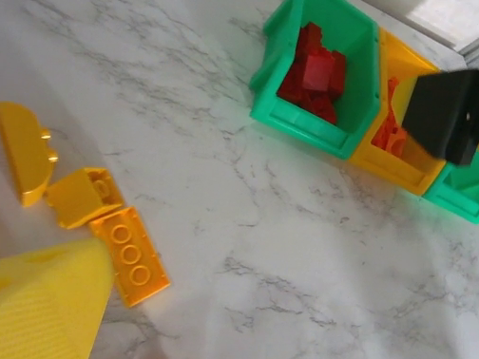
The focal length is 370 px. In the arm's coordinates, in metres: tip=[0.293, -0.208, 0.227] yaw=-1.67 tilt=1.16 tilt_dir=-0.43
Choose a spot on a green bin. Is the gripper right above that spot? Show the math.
Green bin: pixel (277, 99)
Spot straight below the gripper: (109, 320)
Offset right in the picture: about 0.093 m
Offset up in the picture: about 0.196 m
Picture right, in the arm's axes = (cos(yaw), sin(yaw)) = (cos(-1.67), sin(-1.67)) = (-0.099, -0.995)
Picture up, in the arm's axes = (-sin(yaw), cos(yaw)) = (0.995, -0.099)
Move = offset right * picture right + offset up * picture up = 0.093 * (-0.099, -0.995) + 0.196 * (0.995, -0.099) = (0.186, -0.112) m
Goal = tip + move = (0.293, -0.208) + (0.186, -0.112) = (0.479, -0.320) m
Distance to move = sqrt(0.186^2 + (-0.112)^2) = 0.217 m
Lined up (within 0.02 m)? 0.217 >= 0.02, so no
